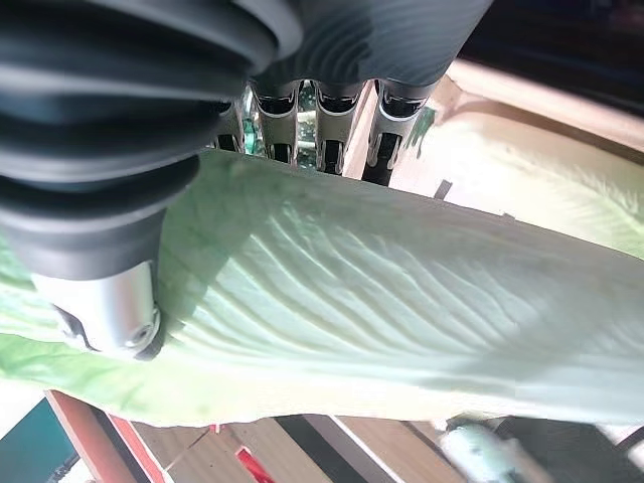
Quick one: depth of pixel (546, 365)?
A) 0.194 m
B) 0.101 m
B) 0.101 m
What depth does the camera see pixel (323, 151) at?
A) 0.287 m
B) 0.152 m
B) 0.152 m
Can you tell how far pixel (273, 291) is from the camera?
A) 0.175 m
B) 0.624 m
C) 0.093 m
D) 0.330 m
C) 0.093 m
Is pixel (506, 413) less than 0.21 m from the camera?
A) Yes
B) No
A) Yes
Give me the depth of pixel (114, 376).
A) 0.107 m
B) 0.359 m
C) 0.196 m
A) 0.107 m
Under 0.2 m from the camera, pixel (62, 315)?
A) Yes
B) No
A) Yes
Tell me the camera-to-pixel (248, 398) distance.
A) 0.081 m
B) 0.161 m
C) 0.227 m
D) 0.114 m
D) 0.114 m
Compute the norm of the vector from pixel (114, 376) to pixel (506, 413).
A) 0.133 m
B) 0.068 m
A) 0.133 m
